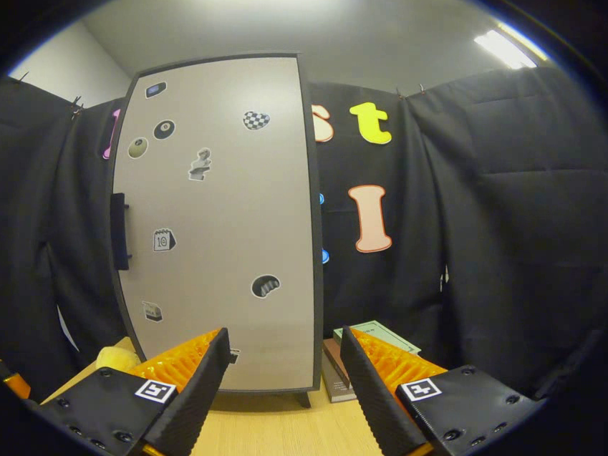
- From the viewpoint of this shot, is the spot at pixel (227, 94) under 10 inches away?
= no
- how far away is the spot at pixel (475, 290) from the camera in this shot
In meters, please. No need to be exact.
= 0.70
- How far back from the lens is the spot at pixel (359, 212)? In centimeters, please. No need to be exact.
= 105
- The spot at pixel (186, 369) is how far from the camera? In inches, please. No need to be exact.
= 3
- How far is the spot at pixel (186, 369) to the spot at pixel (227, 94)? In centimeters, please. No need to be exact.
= 45
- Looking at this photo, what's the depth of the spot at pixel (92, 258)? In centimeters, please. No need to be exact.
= 67
